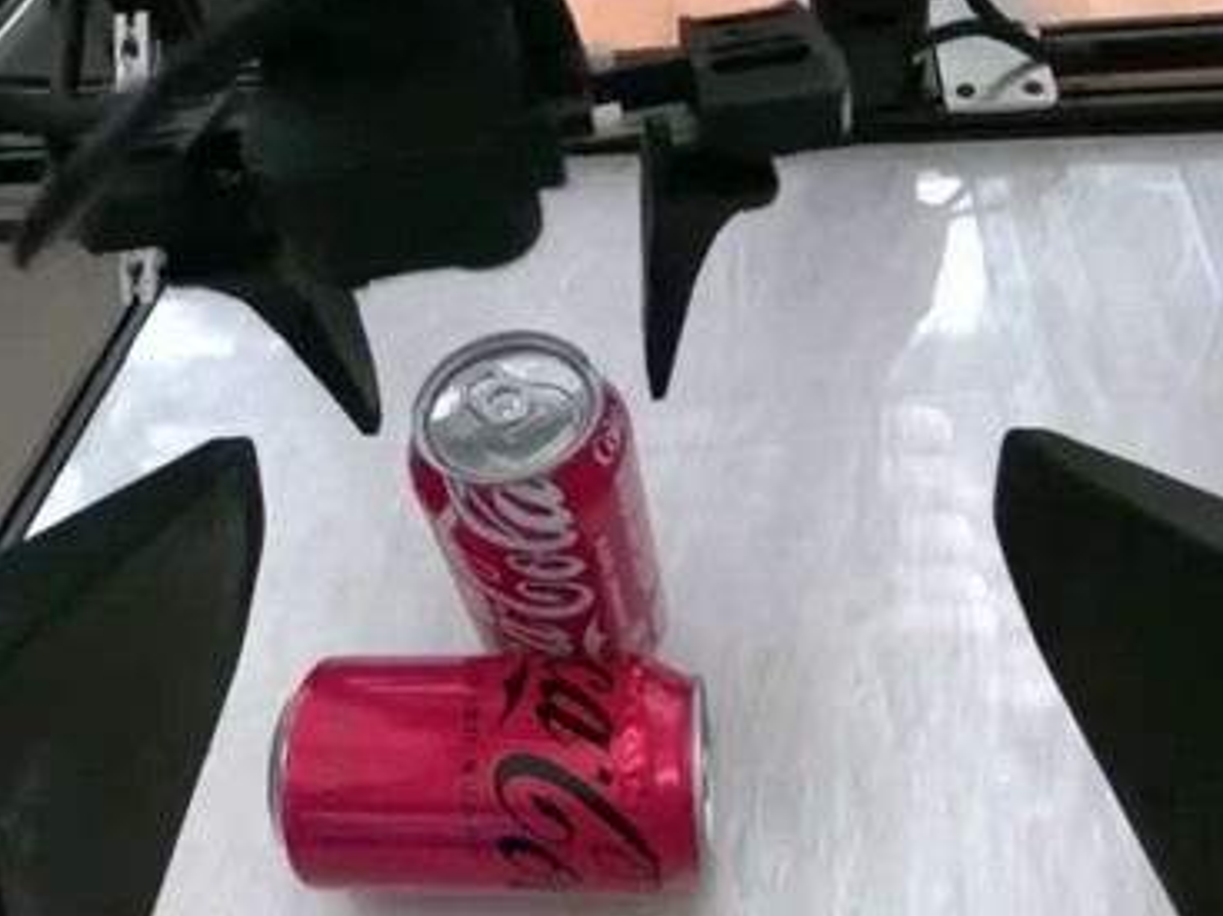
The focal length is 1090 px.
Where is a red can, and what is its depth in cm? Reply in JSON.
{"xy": [474, 771], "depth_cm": 29.5}
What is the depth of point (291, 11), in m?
0.192
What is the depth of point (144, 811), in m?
0.084
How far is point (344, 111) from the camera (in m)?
0.191
